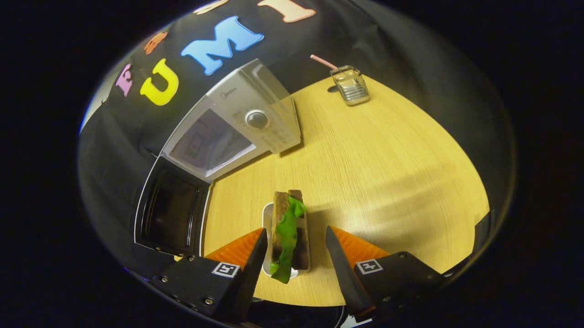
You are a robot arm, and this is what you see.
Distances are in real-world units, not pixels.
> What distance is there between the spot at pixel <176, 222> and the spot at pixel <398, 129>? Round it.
67 cm
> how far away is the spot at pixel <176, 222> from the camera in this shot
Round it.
34 cm
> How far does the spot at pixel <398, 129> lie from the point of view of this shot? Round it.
25 cm
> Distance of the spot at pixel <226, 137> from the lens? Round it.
38 cm
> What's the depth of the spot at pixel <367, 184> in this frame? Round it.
23 cm
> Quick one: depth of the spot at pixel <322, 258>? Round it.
20 cm
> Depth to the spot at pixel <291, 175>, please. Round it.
34 cm
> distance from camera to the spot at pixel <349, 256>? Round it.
8 cm
